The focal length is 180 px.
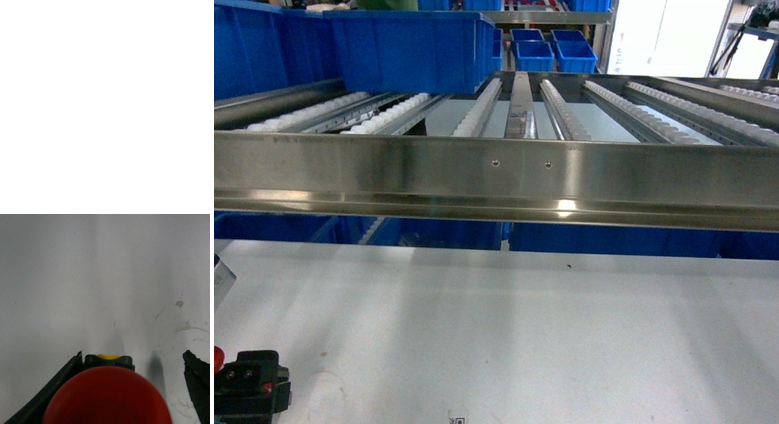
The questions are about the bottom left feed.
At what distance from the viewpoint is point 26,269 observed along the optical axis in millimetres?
137

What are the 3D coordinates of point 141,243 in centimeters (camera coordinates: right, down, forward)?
(2.9, -5.9, 13.8)

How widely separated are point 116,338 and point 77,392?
2.41 inches

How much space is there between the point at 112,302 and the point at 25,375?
7.6 centimetres

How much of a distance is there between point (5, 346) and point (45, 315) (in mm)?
34

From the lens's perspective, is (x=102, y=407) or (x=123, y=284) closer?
(x=102, y=407)

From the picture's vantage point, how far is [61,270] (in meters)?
0.135

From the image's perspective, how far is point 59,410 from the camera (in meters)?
0.062

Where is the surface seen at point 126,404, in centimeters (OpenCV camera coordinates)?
(0.8, 3.0, 6.0)

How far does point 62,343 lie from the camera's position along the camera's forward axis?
0.403 feet

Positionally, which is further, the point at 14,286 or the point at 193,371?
the point at 14,286

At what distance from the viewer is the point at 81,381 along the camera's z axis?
0.227 ft

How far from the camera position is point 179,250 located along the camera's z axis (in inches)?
5.33

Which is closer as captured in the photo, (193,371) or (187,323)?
(193,371)

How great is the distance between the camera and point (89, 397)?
6.3cm

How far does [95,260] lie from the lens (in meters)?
0.136

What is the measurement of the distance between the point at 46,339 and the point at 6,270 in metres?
0.061

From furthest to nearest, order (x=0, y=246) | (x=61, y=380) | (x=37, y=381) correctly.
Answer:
(x=0, y=246)
(x=37, y=381)
(x=61, y=380)

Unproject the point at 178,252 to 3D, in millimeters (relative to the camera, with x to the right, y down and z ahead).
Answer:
(57, -52, 135)

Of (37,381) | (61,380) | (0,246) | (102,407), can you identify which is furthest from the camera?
(0,246)

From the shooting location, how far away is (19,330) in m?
0.126

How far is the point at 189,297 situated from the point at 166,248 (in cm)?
4.3

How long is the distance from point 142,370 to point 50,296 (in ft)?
0.275
